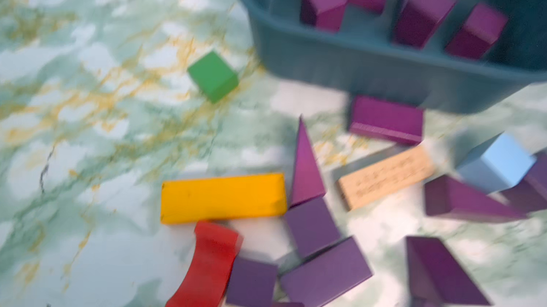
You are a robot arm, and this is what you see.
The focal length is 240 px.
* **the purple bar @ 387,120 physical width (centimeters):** 3
